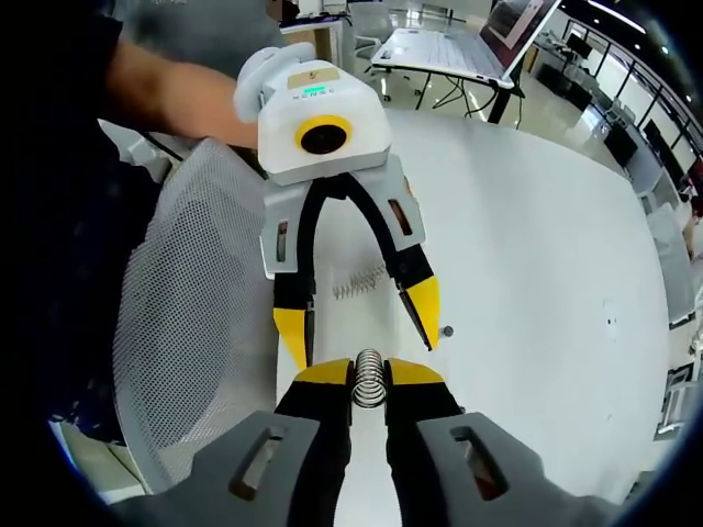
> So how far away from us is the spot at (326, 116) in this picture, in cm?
8.6
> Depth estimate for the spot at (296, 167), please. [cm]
11.8
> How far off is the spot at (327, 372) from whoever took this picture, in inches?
3.6
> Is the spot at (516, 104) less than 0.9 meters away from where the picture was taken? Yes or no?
no
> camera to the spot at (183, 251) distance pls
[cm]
19.1
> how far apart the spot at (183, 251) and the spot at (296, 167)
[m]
0.171
